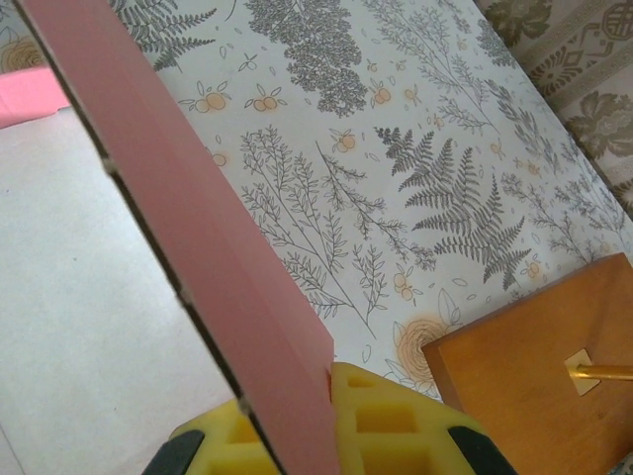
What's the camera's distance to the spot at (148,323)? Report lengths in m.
Approximately 0.202m

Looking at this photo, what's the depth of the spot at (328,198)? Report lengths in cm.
Approximately 26.2cm

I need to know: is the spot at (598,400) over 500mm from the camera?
No

